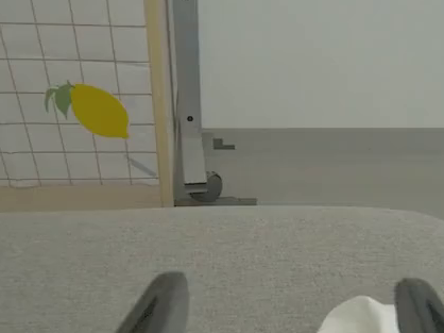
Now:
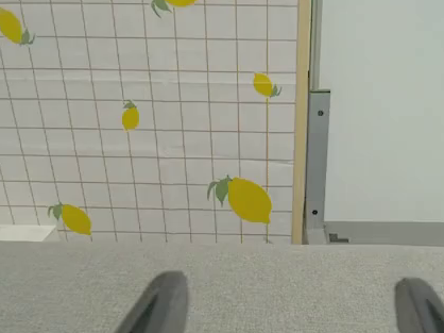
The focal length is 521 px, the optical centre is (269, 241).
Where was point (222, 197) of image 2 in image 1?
[65, 107]
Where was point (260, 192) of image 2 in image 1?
[112, 101]
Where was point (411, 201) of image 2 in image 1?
[299, 104]
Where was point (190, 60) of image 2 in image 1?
out of view
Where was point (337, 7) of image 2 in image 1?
out of view
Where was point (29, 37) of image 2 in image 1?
out of view
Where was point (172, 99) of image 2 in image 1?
out of view
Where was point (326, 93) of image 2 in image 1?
out of view
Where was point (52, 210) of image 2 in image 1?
out of view
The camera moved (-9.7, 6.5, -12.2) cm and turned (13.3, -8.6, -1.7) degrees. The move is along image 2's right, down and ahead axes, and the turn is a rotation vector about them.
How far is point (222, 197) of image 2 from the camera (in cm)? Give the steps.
In image 1: (65, 107)
Lens distortion: small
Without the rotation = (65, 107) rotated by (-13.3, 8.6, 1.7) degrees = (158, 230)
Shift in x = 158 - 222 = -64 px
Pixels from centre = 158 - 269 = -111 px
Depth = (focal length · move right - pixels from centre · move ahead) / shift = (521 · (-9.7) - (-111) · (-12.2)) / (-64) = (-5053.7 - 1354.2) / (-64) = -6407.9 / (-64) = 100.1 cm
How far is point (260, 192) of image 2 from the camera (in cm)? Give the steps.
In image 1: (112, 101)
Lens distortion: small
Without the rotation = (112, 101) rotated by (-13.3, 8.6, 1.7) degrees = (200, 225)
Shift in x = 200 - 260 = -60 px
Pixels from centre = 200 - 269 = -69 px
Depth = (focal length · move right - pixels from centre · move ahead) / shift = (521 · (-9.7) - (-69) · (-12.2)) / (-60) = (-5053.7 - 841.8) / (-60) = -5895.5 / (-60) = 98.3 cm
